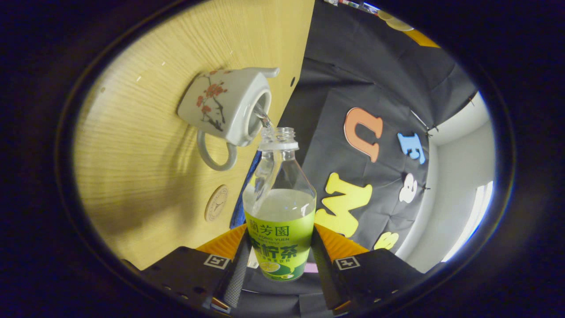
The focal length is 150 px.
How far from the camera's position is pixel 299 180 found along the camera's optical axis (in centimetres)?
11.1

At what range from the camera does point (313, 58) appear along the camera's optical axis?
741mm

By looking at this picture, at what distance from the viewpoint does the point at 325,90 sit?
0.787 meters

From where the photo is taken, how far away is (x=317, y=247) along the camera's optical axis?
10.1cm

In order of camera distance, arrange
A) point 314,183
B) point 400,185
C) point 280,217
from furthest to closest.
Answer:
point 400,185, point 314,183, point 280,217

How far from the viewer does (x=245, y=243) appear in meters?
0.100

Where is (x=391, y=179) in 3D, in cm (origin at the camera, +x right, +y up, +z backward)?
(74.9, -13.0, -77.5)

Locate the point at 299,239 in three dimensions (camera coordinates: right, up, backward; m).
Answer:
(0.013, -0.072, -0.101)

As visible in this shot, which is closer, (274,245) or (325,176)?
(274,245)

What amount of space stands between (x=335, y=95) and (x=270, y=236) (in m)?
0.961

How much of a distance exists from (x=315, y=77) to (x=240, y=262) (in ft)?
3.476

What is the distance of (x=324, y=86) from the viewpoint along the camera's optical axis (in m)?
0.790

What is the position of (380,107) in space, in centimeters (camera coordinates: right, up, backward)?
(75.6, 48.3, -83.7)

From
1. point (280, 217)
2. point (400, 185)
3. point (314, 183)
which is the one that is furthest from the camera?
point (400, 185)

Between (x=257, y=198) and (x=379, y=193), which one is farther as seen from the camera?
(x=379, y=193)

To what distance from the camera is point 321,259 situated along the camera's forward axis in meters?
0.081

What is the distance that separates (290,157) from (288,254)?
3.81 inches

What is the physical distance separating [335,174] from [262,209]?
676 mm

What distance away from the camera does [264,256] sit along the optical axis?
10.5 centimetres

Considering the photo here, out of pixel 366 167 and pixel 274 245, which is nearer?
pixel 274 245

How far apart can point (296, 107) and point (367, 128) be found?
0.496m

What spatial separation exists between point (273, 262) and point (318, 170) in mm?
628

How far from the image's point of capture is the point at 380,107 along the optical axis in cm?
83.7
